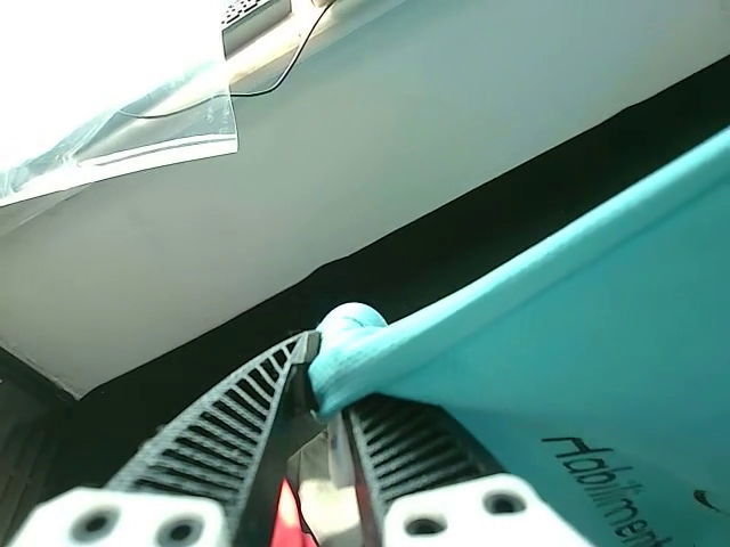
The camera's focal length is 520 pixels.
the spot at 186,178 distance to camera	22in
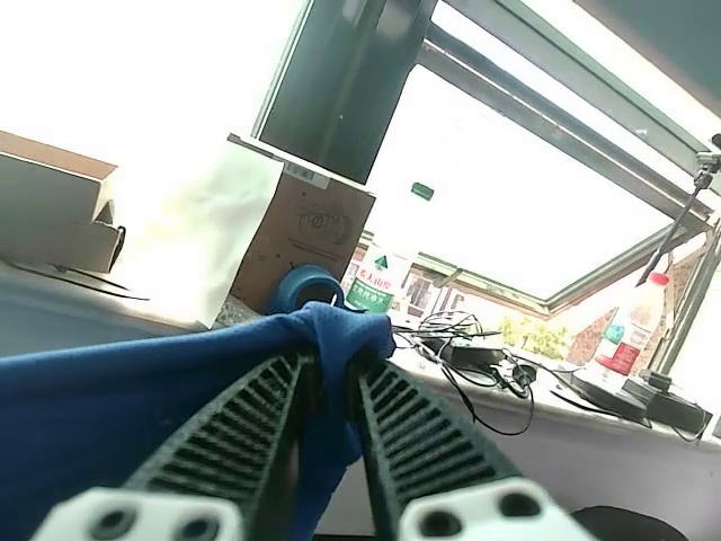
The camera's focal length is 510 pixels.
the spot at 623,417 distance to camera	37in
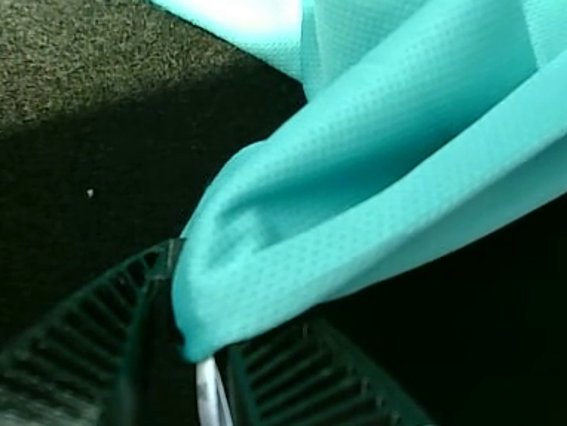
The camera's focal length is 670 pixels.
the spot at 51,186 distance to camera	8in
